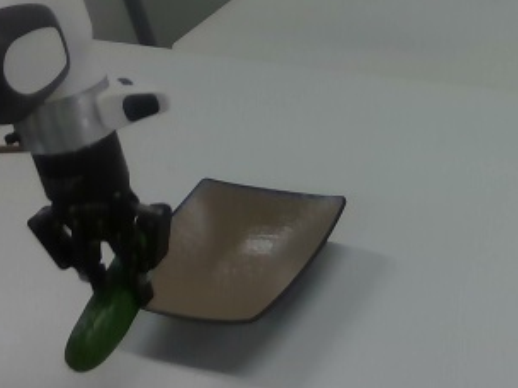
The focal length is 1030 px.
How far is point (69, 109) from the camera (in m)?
0.875
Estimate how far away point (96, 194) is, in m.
0.915
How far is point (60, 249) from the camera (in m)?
0.975
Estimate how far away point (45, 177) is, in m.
0.913
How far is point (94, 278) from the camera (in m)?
0.984
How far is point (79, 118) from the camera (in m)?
0.881
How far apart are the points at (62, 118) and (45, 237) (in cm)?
15.5
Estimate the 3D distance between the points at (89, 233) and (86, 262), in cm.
3.4
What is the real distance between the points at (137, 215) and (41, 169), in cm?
9.3
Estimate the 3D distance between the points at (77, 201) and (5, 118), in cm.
13.9
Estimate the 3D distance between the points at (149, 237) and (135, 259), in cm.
3.6
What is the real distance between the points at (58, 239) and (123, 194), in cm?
9.6
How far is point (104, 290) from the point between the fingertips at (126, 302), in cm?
2.4
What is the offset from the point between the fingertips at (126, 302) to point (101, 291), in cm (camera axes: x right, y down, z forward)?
-2.3, -1.1, -0.6
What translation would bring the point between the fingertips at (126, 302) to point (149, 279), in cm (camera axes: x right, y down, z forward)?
2.6, -2.4, -1.9
